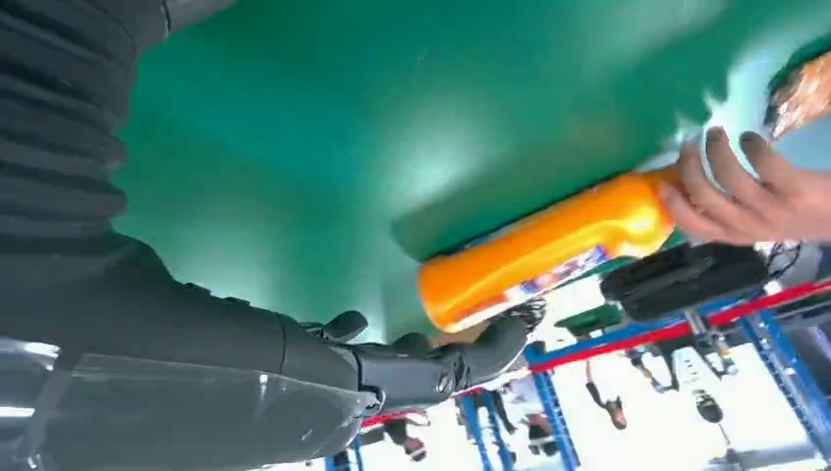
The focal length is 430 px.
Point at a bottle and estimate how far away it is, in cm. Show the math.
Position in the image: (610, 223)
Edges: (423, 300), (661, 204)
Size in the image = √((661 - 423)² + (300 - 204)²) = 257 px
Actual size ≈ 23.0 cm
Distance = focal length × actual size / size in the image = 430 × 23.0 / 257 = 38.5 cm
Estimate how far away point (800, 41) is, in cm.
27.5
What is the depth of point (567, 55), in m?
0.224
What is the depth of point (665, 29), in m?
0.227
